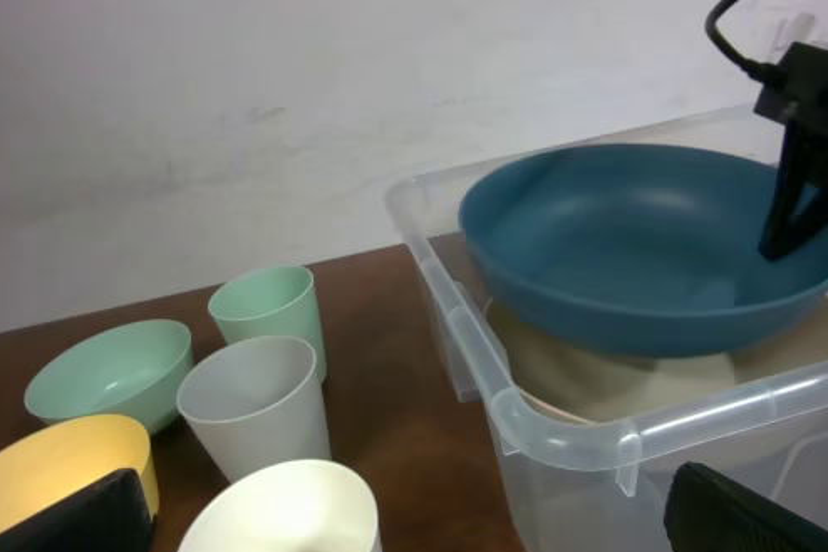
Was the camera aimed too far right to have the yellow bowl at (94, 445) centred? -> Yes.
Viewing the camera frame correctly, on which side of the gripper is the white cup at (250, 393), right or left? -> Left.
